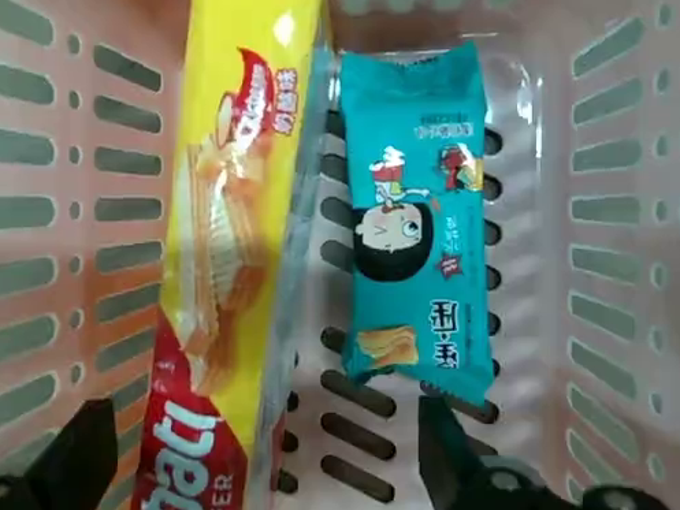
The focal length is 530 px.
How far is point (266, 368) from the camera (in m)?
0.135
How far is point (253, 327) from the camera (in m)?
0.131
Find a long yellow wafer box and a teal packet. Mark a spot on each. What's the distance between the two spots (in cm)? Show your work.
Long yellow wafer box: at (253, 88), depth ≈ 12.8 cm
Teal packet: at (415, 115), depth ≈ 18.4 cm
Gap across the image ≈ 5.1 cm
Depth gap = 18.4 − 12.8 = 5.6 cm
Total distance = √(gap across the image² + depth gap²) = √(5.1² + 5.6²) = 7.6 cm
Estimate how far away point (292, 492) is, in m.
0.226
